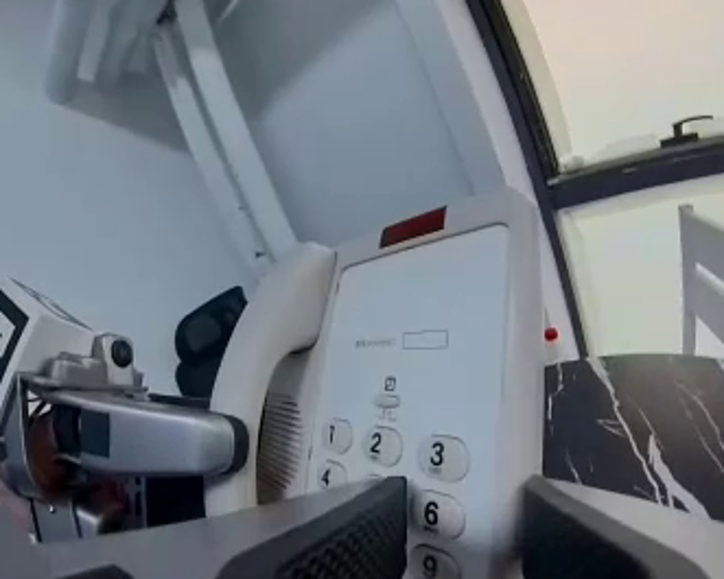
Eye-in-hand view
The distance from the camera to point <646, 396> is 31.4 centimetres.
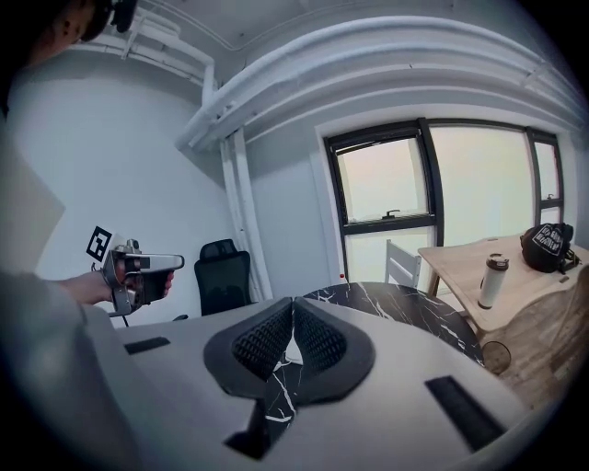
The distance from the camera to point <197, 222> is 111.7 centimetres.
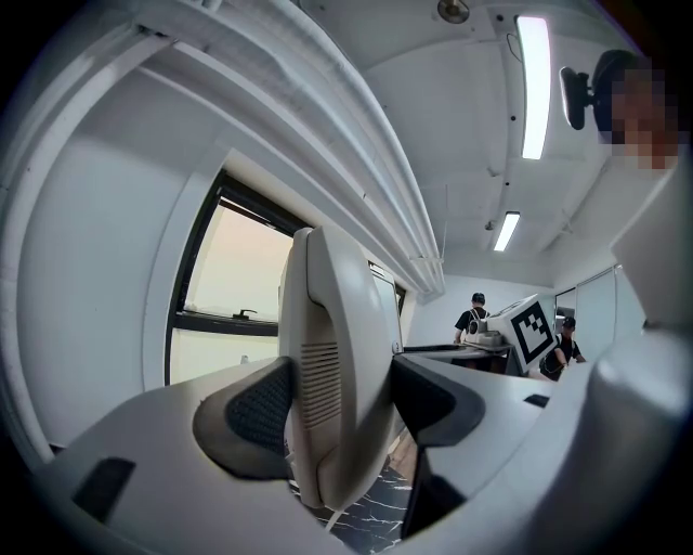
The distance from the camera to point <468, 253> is 392.3 centimetres.
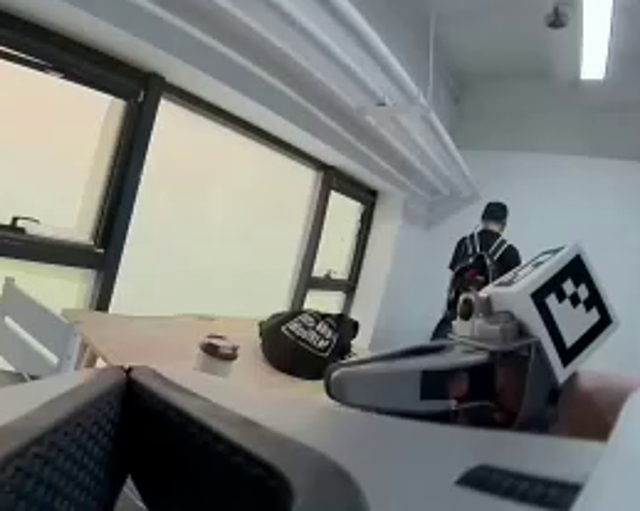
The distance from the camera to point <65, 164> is 126.2 centimetres.
